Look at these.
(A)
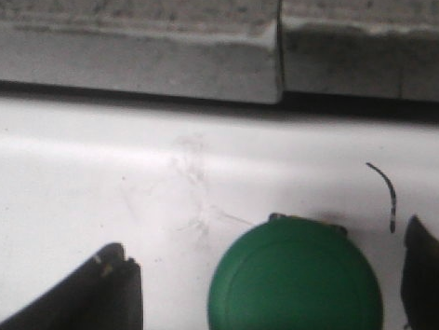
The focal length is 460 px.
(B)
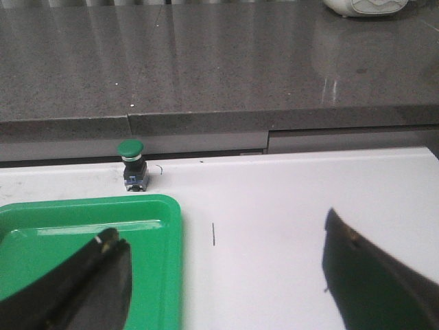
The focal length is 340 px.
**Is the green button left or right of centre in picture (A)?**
Right.

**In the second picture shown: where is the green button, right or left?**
Left.

